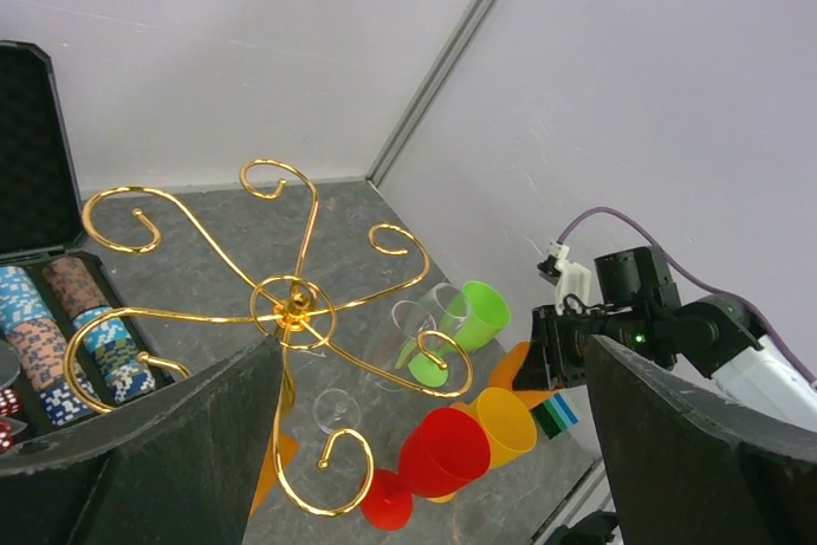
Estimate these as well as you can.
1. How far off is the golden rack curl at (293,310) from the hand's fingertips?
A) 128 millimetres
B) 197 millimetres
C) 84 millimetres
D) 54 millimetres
B
